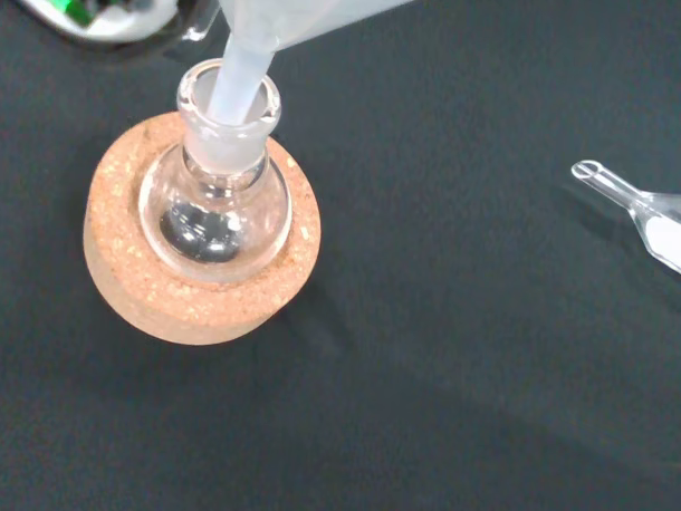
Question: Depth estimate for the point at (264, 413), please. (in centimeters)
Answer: Approximately 24.6 centimeters

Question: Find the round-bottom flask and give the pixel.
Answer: (216, 203)

